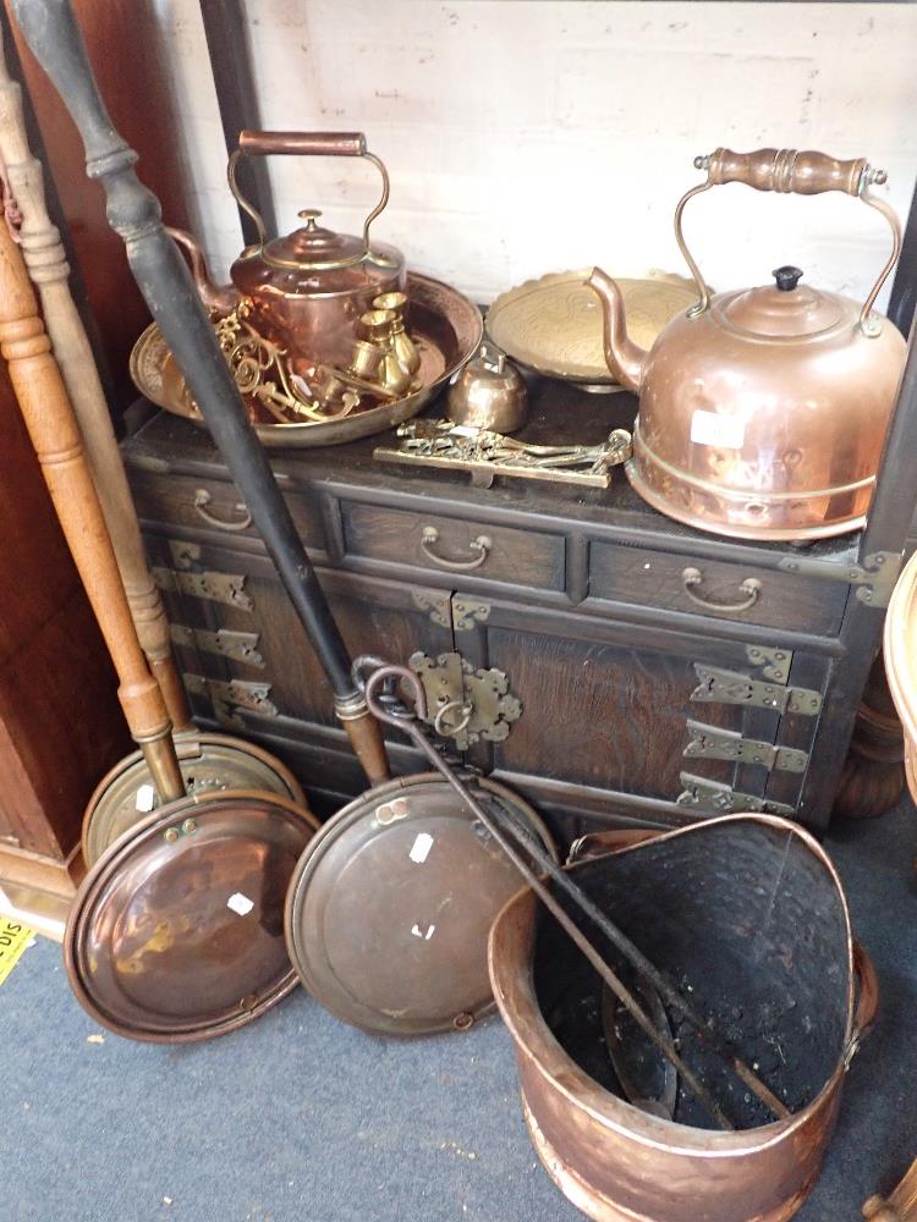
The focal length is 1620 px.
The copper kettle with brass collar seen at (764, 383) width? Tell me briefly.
The true width of the copper kettle with brass collar seen at (764, 383) is 33cm.

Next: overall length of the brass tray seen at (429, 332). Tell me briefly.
At full length, the brass tray seen at (429, 332) measures close to 34cm.

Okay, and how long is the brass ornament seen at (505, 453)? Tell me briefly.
In real life, the brass ornament seen at (505, 453) is about 23cm long.

